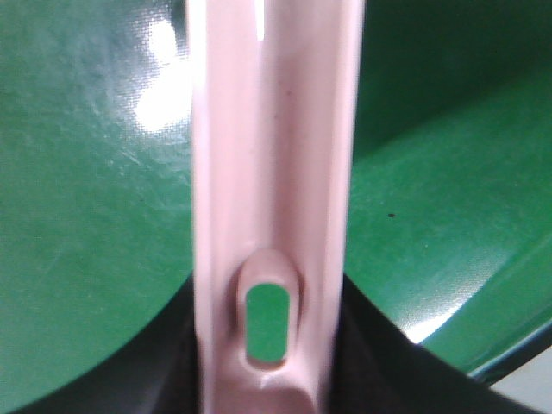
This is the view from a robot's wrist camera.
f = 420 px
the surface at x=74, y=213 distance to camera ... 199 mm
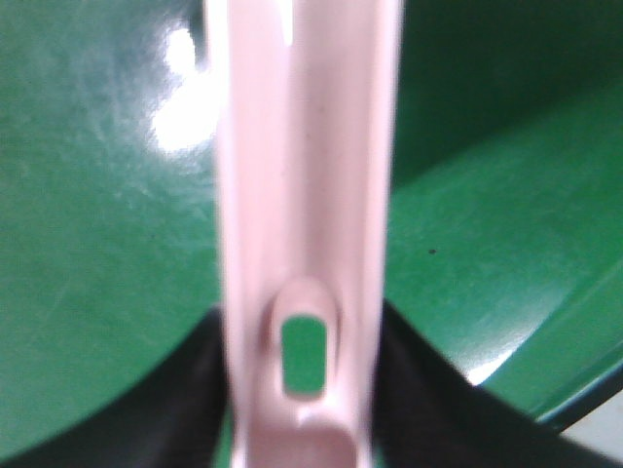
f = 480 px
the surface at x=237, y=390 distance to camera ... 106 mm
